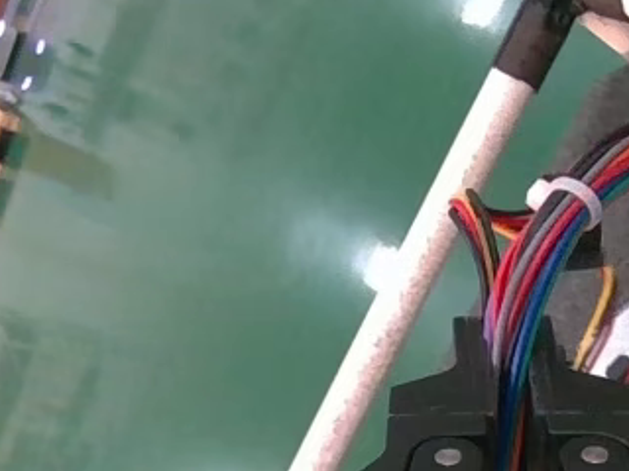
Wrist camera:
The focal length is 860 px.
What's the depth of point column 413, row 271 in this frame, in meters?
0.474
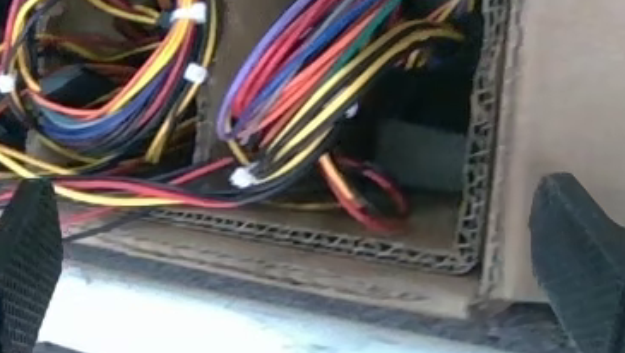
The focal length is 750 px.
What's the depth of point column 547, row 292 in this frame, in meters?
0.151
